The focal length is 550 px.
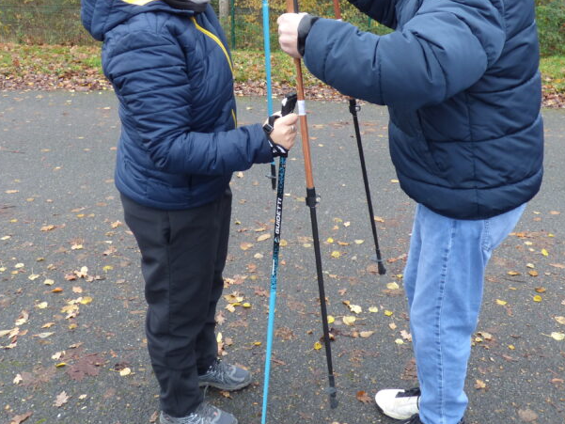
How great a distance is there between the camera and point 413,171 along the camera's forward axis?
207 cm

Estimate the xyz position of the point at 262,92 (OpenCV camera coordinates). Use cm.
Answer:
(-33, -199, 895)

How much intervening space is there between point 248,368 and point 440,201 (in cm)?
159

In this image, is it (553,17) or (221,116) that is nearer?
(221,116)

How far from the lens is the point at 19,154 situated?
19.9 ft

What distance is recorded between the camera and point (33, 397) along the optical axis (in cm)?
290

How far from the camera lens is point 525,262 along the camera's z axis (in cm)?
405

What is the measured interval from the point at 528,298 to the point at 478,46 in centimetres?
258

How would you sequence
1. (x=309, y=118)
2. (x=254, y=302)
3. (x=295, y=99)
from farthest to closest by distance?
(x=309, y=118) > (x=254, y=302) > (x=295, y=99)

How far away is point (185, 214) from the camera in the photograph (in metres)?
2.21

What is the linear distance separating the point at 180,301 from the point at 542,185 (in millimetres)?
4399

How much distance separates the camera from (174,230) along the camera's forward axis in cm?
222

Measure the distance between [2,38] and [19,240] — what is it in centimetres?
1077

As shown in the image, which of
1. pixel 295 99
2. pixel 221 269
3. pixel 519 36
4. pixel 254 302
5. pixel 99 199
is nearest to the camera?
pixel 519 36

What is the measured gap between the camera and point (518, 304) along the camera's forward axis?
3.59 m

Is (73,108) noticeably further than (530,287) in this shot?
Yes

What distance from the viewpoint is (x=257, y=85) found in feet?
30.3

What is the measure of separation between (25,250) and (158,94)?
9.37 ft

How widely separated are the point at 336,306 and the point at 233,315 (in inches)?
25.7

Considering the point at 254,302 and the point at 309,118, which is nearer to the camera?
the point at 254,302

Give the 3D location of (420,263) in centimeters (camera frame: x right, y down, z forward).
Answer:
(55, 20, 223)

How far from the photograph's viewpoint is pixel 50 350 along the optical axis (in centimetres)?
322

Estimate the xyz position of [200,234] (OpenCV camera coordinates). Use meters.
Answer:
(-0.34, 0.09, 2.29)
